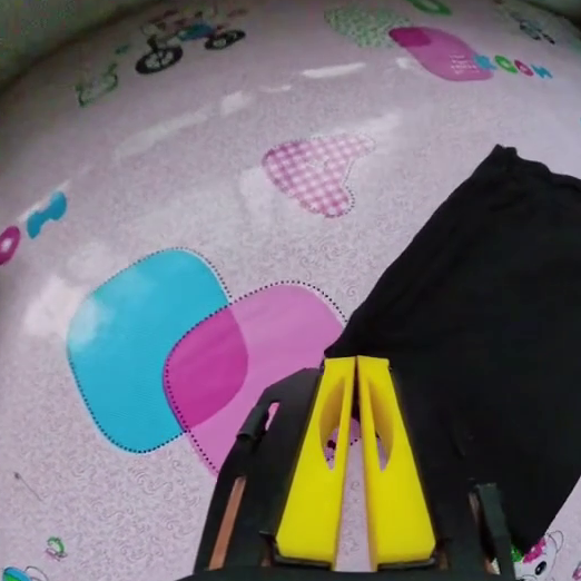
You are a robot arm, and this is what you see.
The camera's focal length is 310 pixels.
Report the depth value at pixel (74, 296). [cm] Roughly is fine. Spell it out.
twenty-one centimetres
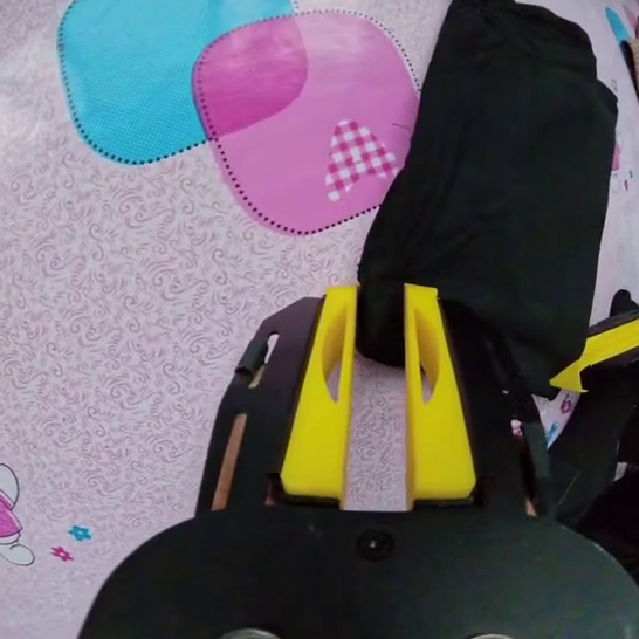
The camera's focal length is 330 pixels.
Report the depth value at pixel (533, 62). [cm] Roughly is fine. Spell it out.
eighteen centimetres
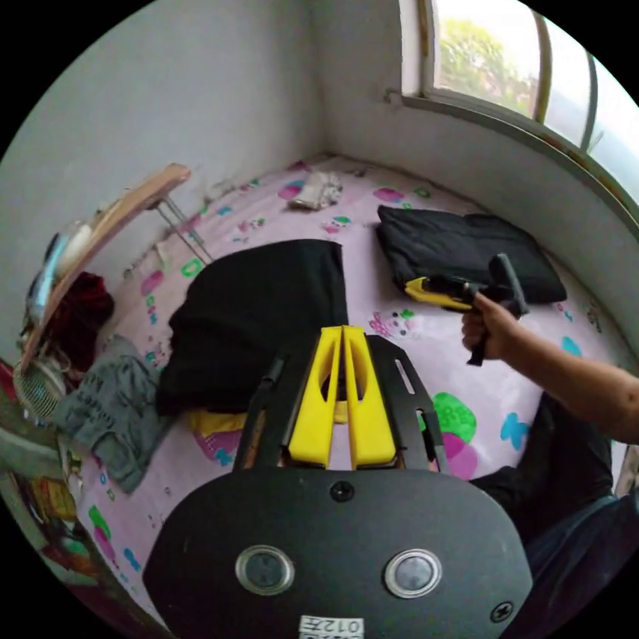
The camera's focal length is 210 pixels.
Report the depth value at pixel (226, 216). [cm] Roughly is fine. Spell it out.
ninety-five centimetres
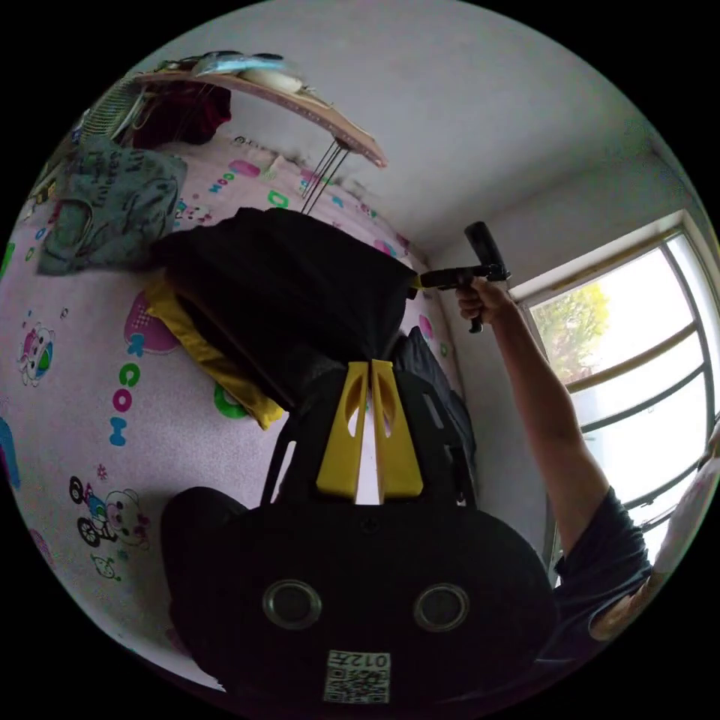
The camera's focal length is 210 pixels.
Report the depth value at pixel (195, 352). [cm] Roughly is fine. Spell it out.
thirty centimetres
